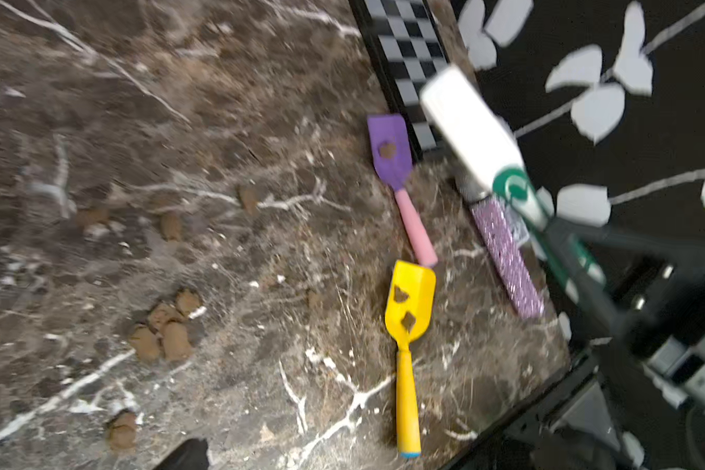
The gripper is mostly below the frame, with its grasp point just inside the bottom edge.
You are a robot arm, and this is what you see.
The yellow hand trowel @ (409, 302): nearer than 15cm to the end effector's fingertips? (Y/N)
N
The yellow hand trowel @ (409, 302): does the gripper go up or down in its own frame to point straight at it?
down
